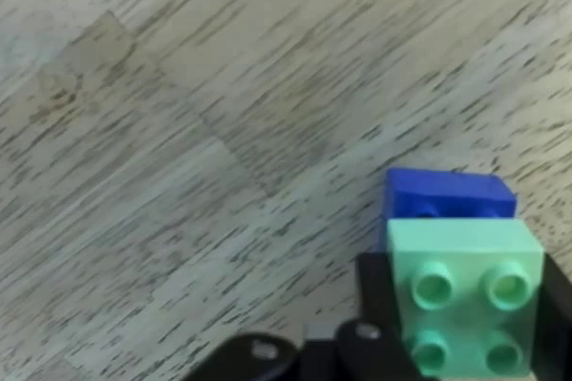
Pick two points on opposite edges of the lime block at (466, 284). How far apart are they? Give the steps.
Actual size ≈ 3.5 cm
Edges: (466, 219), (466, 376)
Size in the image = 376 - 219 = 157 px
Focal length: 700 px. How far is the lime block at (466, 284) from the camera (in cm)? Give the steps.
Depth = focal length × actual size / size in the image = 700 × 3.5 / 157 = 15.6 cm
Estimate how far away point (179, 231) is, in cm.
19.4
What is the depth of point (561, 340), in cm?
13.7
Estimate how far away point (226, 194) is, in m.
0.19
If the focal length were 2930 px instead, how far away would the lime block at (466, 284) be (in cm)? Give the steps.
Depth = focal length × actual size / size in the image = 2930 × 3.5 / 157 = 65.3 cm
